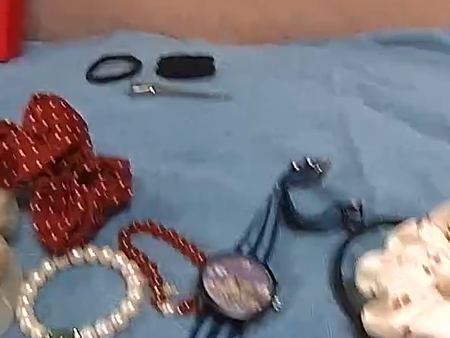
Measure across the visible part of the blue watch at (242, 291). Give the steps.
True size ≈ 4.3 cm
Opposite edges: (208, 257), (265, 314)
Size in pixels = √((265 - 208)² + (314 - 257)²) = 81 px
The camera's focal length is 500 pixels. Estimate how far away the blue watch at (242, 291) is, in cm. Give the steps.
Distance = focal length × true size / size in pixels = 500 × 4.3 / 81 = 26.5 cm
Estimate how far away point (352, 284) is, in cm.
25.8
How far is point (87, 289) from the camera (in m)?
0.251
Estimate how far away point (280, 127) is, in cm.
37.3
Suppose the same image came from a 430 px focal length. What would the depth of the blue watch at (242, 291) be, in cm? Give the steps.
Distance = focal length × true size / size in pixels = 430 × 4.3 / 81 = 22.8 cm
